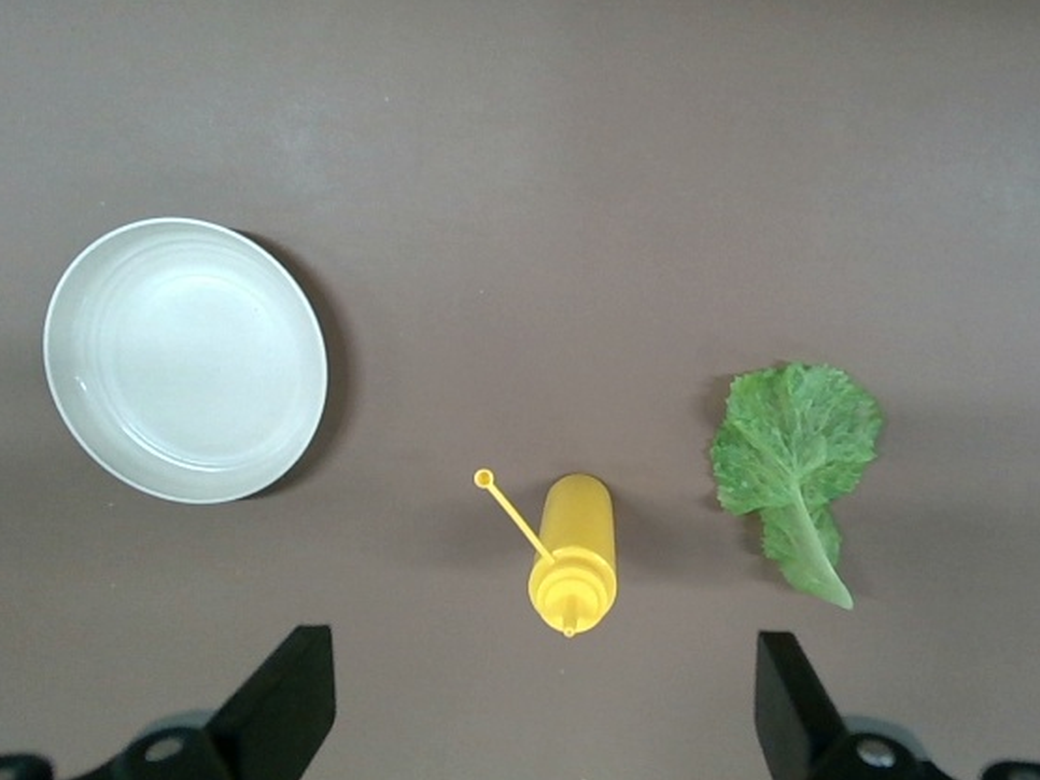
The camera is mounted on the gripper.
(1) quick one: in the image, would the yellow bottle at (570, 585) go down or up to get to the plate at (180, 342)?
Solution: Up
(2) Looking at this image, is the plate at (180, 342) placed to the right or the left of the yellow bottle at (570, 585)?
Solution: Left
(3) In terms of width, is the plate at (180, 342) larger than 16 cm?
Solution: Yes
